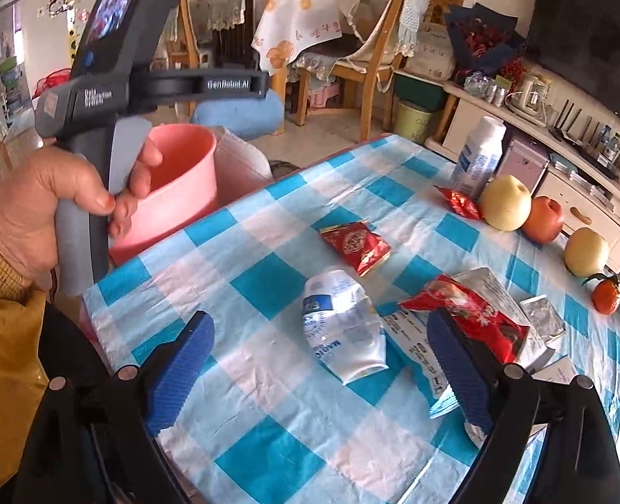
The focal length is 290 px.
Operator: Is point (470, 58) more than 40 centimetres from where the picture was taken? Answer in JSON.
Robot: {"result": true}
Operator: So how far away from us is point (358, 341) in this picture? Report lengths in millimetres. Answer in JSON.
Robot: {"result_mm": 207}
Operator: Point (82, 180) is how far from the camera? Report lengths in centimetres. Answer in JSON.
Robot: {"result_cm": 11.4}
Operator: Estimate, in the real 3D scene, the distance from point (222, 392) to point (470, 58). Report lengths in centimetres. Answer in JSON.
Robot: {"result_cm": 154.3}
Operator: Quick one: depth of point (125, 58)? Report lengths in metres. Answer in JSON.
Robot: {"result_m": 0.096}
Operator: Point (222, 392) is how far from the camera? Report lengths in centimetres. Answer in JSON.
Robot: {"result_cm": 19.1}
